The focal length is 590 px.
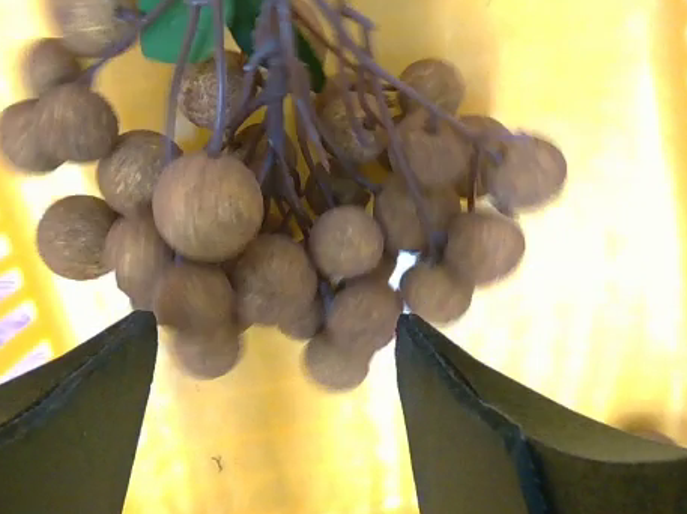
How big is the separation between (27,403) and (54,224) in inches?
4.42

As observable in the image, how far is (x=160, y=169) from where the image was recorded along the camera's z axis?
0.583 ft

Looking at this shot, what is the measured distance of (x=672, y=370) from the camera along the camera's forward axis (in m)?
0.25

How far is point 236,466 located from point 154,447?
0.127 feet

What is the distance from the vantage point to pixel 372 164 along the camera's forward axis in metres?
0.19

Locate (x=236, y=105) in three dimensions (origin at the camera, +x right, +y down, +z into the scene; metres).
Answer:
(-0.032, -0.045, 0.170)

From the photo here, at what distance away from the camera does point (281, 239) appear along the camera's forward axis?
17.7cm

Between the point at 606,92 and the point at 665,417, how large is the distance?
0.451 ft

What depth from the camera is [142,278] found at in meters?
0.17

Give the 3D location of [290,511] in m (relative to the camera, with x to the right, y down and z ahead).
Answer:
(-0.025, 0.118, 0.269)

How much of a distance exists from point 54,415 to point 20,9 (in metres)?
0.18

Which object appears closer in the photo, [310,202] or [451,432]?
[451,432]

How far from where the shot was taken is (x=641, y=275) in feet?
0.77

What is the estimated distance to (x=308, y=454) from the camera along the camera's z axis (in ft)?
0.85

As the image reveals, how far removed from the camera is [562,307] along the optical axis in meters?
0.24

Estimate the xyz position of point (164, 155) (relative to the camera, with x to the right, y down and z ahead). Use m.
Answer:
(-0.056, -0.032, 0.178)

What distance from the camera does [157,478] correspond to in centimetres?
26.5

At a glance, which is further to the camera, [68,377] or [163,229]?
[163,229]

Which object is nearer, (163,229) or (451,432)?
(451,432)

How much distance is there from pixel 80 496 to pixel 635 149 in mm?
209

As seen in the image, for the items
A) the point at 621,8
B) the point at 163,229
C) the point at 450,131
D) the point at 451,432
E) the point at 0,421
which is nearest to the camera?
the point at 0,421

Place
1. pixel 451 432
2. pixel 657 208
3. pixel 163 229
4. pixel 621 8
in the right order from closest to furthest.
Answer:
1. pixel 451 432
2. pixel 163 229
3. pixel 621 8
4. pixel 657 208

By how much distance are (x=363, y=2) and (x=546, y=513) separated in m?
0.18
